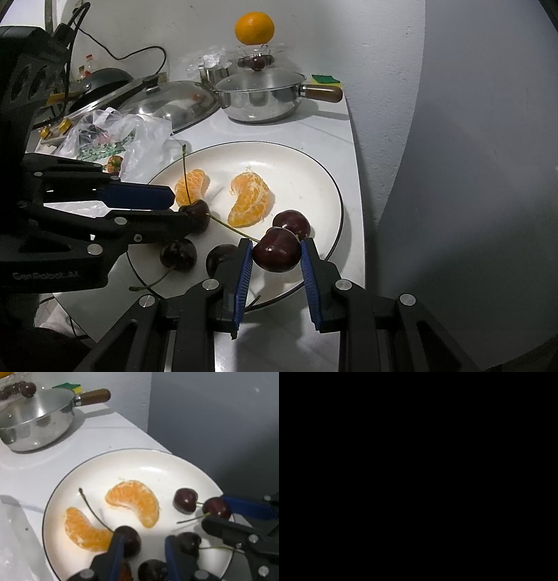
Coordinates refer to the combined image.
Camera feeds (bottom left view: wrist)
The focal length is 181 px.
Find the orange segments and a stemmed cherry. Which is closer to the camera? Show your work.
Orange segments: at (134, 501), depth: about 17.8 cm
Stemmed cherry: at (130, 541), depth: about 14.5 cm
Depths: 14.5 < 17.8
Closer to the camera: stemmed cherry
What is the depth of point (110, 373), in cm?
52.8
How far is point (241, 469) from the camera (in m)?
0.349
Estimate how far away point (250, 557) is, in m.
0.100
